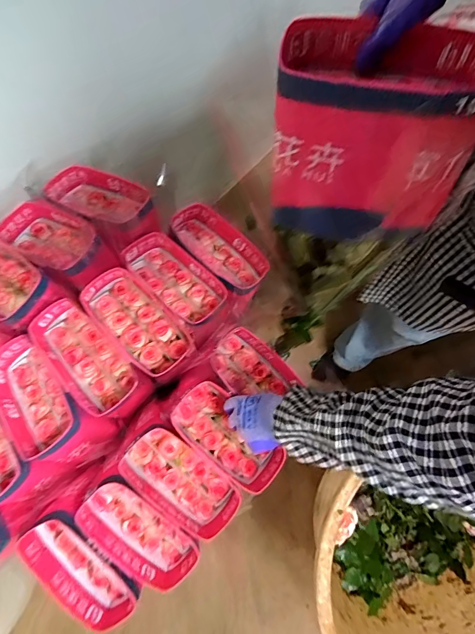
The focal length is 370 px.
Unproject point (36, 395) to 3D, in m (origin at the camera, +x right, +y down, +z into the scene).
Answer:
(-0.337, 0.132, 0.615)

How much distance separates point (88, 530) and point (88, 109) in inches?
27.66

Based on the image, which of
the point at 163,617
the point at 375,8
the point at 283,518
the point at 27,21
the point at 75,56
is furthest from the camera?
the point at 283,518

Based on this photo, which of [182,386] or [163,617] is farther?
[163,617]

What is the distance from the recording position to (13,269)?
64.3cm

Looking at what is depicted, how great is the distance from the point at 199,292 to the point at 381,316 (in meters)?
0.504

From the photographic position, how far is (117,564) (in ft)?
1.807

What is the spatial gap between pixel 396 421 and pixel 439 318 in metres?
0.439

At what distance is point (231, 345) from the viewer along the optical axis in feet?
2.099

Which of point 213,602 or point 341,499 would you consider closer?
point 341,499

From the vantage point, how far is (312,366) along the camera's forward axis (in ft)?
4.068

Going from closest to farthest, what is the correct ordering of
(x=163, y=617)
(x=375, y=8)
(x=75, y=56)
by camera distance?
(x=375, y=8) < (x=75, y=56) < (x=163, y=617)

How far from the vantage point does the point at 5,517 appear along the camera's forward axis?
1.845 feet

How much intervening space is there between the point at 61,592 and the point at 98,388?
309mm

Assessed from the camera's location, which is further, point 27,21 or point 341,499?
point 341,499

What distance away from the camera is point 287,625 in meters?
1.073

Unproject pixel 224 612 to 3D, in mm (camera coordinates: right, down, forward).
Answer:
(-39, 878, 1059)

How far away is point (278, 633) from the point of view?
1.064 meters

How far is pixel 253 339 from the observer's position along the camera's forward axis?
62.4cm

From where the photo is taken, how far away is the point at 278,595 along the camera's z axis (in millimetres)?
1092

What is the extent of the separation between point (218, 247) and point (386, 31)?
445mm

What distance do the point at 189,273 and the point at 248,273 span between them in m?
0.114

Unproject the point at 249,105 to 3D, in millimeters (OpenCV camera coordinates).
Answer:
(35, -621, 1101)
